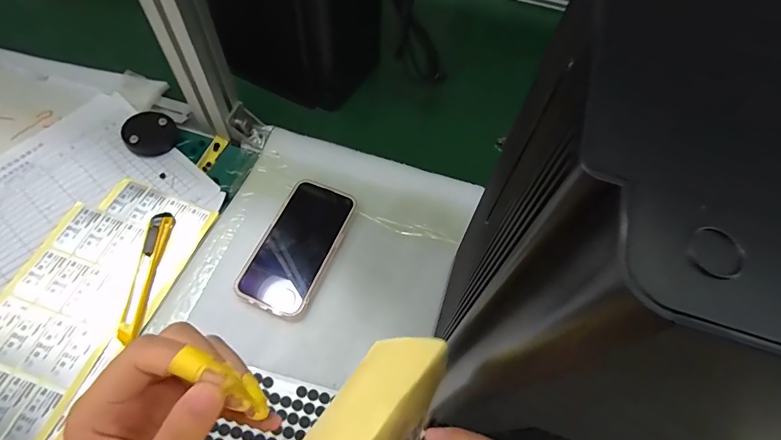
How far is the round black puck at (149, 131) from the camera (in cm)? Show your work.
Edge pixels: (120, 134), (179, 134)
Actual span across the line of sight ≈ 7.1 cm
Span in the image = 179 - 120 = 59 px
Focal length ≈ 430 px
Depth = focal length × actual span / span in the image = 430 × 7.1 / 59 = 51.7 cm
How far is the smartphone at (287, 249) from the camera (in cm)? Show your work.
Edge pixels: (327, 187), (262, 309)
Actual span across the line of sight ≈ 14.7 cm
Span in the image = √((327 - 262)² + (309 - 187)²) = 138 px
Depth = focal length × actual span / span in the image = 430 × 14.7 / 138 = 45.8 cm
